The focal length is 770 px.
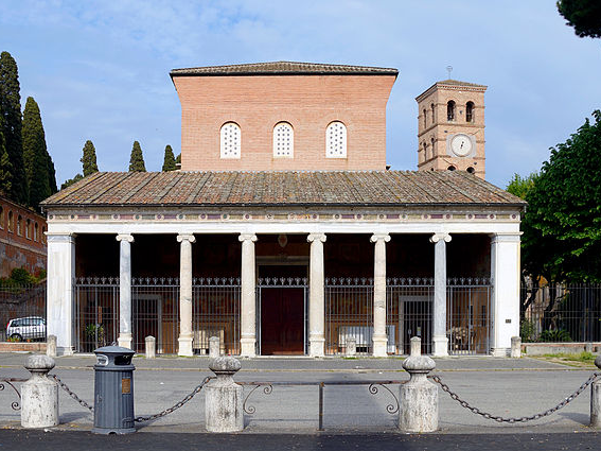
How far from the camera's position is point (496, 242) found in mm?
24971

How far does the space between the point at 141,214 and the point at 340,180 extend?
751 cm

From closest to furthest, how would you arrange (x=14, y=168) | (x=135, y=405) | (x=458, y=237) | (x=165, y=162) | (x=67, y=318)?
(x=135, y=405) < (x=67, y=318) < (x=458, y=237) < (x=14, y=168) < (x=165, y=162)

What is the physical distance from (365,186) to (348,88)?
6.29m

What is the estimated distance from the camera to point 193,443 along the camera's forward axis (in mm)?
9509

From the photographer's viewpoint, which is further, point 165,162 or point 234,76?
point 165,162

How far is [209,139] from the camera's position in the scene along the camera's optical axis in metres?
31.6

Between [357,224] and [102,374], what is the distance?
617 inches

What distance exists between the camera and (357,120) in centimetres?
3176

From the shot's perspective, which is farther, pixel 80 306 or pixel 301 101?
pixel 301 101

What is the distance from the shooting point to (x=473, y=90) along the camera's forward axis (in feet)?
219

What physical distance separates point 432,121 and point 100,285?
47.4 metres

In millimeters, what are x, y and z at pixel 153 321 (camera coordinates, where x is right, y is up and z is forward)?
(-5436, -3518, 28486)

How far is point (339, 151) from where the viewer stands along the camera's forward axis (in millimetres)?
31779

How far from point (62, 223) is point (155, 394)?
11.8 m

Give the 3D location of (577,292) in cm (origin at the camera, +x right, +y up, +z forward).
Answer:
(948, -229, 2644)

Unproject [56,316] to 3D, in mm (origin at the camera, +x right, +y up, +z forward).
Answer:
(-7764, -2901, 24582)

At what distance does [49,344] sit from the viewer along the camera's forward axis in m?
23.7

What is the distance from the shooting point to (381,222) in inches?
984

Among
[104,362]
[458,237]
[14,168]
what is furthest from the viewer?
[14,168]

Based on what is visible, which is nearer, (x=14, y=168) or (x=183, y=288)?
(x=183, y=288)

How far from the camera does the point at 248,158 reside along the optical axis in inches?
1243

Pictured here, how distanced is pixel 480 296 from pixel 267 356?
7.66 metres
